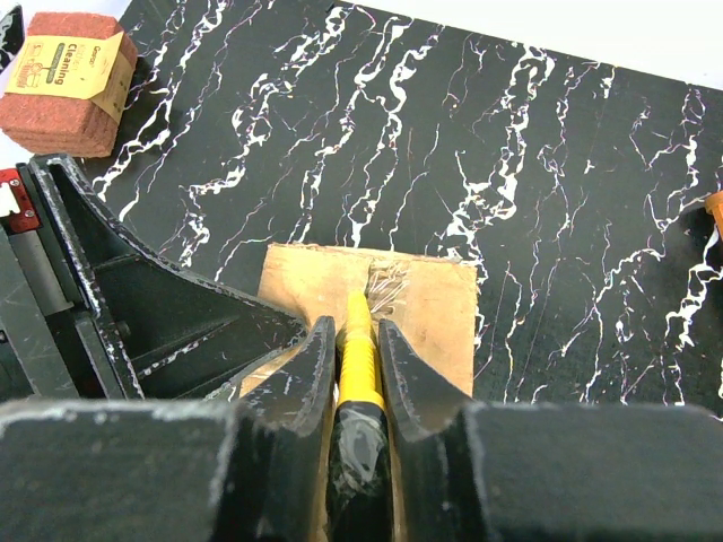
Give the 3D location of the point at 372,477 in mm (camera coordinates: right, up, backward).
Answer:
(1, -40, -88)

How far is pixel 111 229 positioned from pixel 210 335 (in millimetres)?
55

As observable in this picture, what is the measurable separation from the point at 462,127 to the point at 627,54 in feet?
0.663

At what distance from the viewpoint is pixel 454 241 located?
0.438m

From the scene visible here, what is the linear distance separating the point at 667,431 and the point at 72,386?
16.0 centimetres

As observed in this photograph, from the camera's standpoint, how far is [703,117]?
0.453 m

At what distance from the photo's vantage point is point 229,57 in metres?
0.528

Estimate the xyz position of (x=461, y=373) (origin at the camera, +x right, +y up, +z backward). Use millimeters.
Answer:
(43, -44, -198)

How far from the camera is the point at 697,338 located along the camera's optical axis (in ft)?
1.292

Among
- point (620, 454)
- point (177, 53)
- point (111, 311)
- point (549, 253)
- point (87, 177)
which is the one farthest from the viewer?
point (177, 53)

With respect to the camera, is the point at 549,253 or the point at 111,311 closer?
the point at 111,311

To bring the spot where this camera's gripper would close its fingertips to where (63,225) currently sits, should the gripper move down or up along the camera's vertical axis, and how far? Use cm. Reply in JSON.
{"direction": "up", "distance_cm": 3.5}

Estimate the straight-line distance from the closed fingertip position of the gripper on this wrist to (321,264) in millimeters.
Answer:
72

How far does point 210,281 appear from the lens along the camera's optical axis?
0.587 ft

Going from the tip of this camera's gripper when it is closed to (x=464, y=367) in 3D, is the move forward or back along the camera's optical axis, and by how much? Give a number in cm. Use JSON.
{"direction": "forward", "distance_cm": 5.0}

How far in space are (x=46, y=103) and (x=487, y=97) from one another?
471mm

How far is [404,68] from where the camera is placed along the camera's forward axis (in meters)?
0.502

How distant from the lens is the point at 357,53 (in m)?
0.513

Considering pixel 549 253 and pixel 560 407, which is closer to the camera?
pixel 560 407

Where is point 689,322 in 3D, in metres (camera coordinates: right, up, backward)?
(0.295, -0.042, -0.398)

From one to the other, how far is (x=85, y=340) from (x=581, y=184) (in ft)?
1.466

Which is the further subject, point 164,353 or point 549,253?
point 549,253

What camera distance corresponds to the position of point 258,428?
0.041 metres

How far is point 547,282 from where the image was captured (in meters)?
0.419

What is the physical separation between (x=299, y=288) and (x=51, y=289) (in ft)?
0.326

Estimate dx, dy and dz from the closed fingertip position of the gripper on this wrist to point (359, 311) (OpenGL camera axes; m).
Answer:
(0.000, 0.006, -0.014)

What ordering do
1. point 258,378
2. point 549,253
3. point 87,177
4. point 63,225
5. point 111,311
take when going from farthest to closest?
point 87,177 > point 549,253 > point 258,378 > point 111,311 > point 63,225
